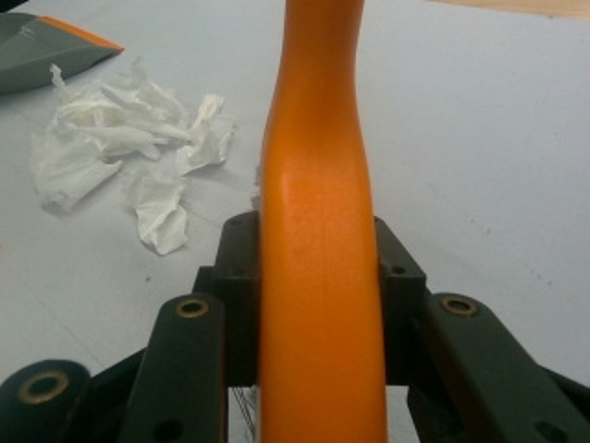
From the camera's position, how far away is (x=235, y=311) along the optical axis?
0.076 meters

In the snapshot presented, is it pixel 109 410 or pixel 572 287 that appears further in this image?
pixel 572 287

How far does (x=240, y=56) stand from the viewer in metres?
0.350

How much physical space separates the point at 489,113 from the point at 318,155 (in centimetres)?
22.4

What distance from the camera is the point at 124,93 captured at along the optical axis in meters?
0.266

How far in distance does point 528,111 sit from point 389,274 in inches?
9.43

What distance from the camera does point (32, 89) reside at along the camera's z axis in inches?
13.96

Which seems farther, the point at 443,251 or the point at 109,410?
the point at 443,251

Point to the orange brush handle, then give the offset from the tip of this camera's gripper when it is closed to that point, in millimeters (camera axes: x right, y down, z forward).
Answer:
[316,139], offset (4, -24, -26)

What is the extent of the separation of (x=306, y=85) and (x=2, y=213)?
0.857ft

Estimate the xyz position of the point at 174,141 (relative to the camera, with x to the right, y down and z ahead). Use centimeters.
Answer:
(-8.5, -5.7, 27.7)

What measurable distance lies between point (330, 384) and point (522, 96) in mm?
273

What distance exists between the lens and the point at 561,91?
273mm

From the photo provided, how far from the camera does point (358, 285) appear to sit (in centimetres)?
7.6

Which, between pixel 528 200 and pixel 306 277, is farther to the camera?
pixel 528 200

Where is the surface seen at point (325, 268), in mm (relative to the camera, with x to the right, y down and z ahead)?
(6, 9, 77)

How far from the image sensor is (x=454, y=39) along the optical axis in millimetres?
329

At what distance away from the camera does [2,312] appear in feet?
0.672
